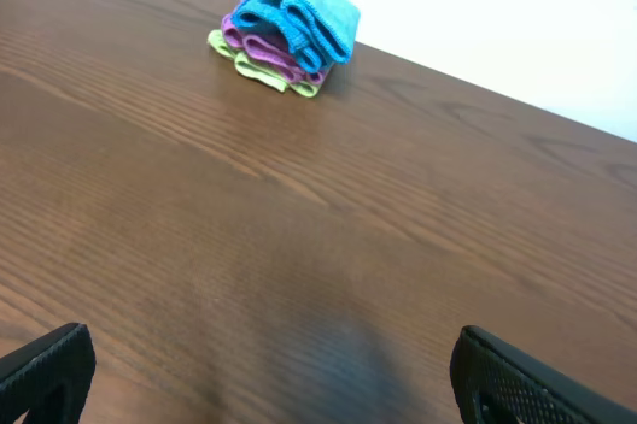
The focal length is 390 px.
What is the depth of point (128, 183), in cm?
29.8
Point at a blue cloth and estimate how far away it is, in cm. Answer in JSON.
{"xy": [313, 16], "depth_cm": 35.4}
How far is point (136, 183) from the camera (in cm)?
29.9
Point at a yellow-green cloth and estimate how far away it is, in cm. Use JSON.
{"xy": [255, 70], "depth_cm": 42.3}
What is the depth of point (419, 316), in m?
0.27
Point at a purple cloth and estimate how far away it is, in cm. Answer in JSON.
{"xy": [264, 48], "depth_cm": 40.3}
